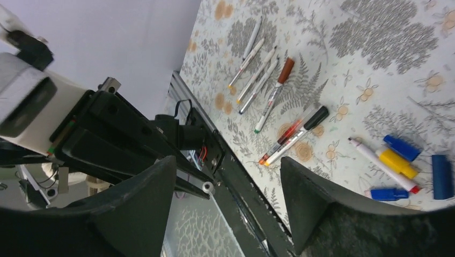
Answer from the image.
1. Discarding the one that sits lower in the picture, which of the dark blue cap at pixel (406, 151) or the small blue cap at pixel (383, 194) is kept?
The dark blue cap
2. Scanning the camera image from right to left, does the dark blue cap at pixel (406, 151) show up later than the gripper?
No
